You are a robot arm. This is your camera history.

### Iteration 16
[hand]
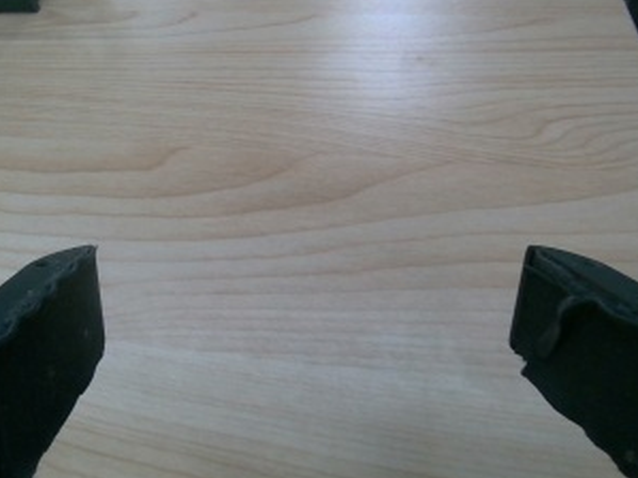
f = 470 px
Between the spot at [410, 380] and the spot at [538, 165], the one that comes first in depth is the spot at [410, 380].

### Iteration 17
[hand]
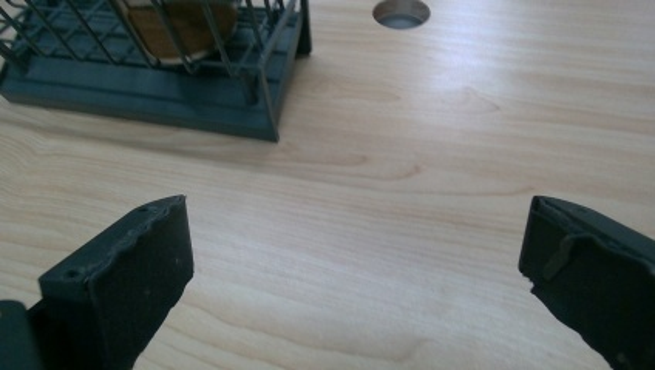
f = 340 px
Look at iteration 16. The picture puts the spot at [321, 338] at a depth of 15.1 centimetres.
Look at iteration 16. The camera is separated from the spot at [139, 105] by 20.6 centimetres.
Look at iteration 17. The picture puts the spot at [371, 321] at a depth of 16.4 centimetres.
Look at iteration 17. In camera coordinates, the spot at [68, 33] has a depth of 25.6 centimetres.
